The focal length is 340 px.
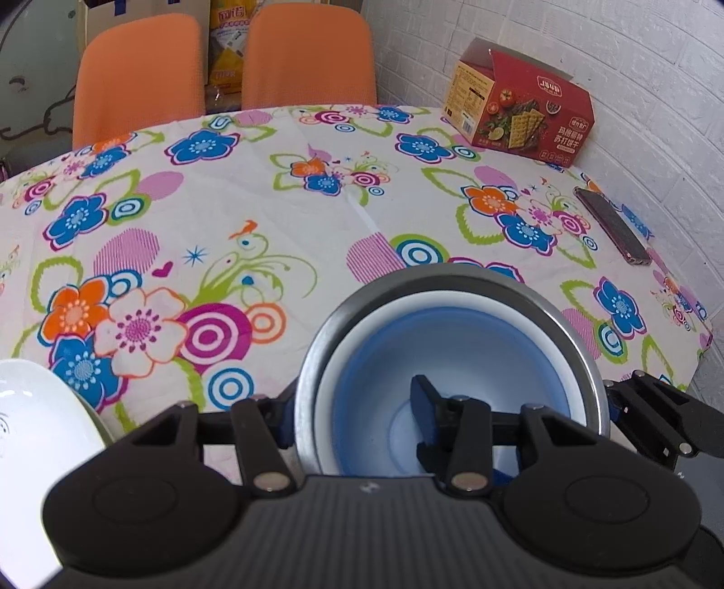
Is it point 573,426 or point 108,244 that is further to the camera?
point 108,244

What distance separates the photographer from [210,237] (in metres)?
0.245

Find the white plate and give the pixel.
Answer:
[40, 430]

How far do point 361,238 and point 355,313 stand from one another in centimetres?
15.3

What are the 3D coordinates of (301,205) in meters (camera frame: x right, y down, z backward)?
(-0.065, -0.085, -0.288)

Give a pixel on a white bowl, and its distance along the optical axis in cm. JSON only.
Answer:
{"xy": [362, 344], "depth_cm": 13.1}

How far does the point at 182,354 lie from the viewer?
18.2 centimetres

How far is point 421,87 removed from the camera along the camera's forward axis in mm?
853

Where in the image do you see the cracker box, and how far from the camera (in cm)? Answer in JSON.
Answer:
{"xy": [520, 108], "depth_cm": 40.9}

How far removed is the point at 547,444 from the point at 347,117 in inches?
18.76

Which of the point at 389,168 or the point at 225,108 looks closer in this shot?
the point at 389,168

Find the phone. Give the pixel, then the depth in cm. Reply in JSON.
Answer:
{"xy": [610, 226], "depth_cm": 39.5}

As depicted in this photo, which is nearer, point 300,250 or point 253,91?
point 300,250

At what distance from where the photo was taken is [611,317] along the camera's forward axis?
0.934 ft

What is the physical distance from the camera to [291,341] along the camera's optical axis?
0.673 feet

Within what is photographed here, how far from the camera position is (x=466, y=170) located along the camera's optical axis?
0.398 m

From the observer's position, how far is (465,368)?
0.151 meters

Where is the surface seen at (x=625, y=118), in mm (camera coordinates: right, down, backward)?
(434, -316, -395)

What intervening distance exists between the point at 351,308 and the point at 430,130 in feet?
1.402

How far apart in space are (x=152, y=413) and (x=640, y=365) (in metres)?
0.404

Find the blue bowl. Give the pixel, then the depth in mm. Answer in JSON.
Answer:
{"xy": [452, 362], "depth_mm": 151}

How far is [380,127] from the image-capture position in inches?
16.97

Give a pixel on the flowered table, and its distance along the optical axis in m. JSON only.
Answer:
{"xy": [271, 204], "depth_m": 0.282}
